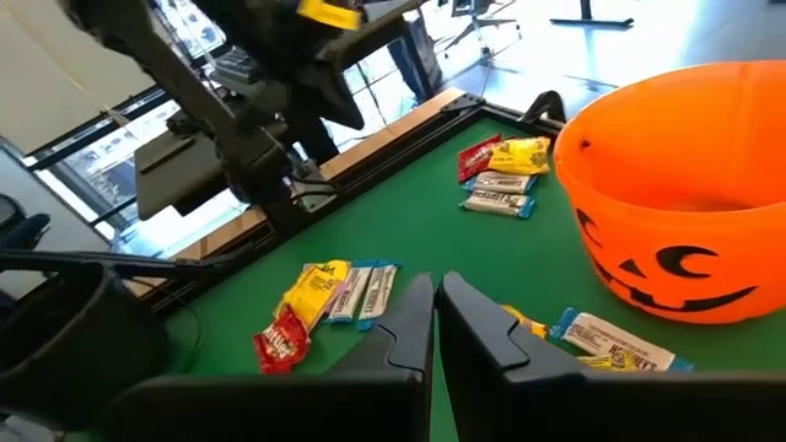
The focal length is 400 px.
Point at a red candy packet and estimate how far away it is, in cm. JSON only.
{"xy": [283, 343], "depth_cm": 43.4}
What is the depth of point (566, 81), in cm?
247.4
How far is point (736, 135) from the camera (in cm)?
31.6
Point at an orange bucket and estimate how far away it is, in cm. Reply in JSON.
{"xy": [669, 157], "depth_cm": 34.8}
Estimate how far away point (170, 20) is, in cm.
265.8
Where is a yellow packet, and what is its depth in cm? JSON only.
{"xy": [520, 155], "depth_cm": 50.3}
